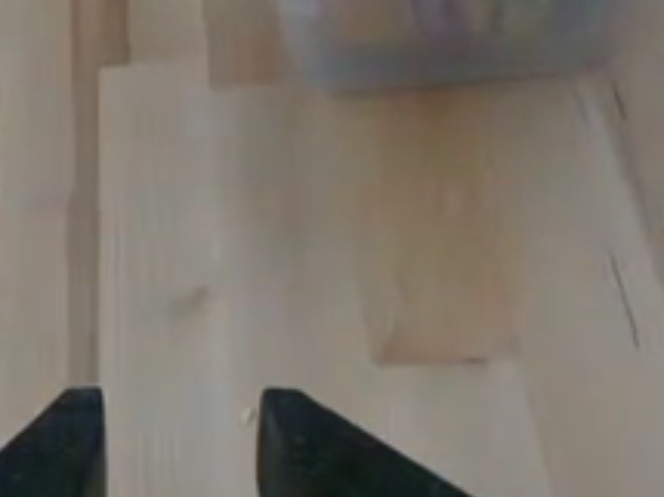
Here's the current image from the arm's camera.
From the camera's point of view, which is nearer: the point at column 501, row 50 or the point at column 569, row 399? The point at column 569, row 399
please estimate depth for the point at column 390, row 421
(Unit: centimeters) 31.6cm
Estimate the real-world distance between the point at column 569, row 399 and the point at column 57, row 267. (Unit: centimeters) 17.1cm
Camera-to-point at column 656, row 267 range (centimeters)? 34.5cm
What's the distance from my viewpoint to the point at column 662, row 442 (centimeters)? 31.3cm
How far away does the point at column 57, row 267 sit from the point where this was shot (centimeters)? 34.5cm
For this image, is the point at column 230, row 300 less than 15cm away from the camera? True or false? False
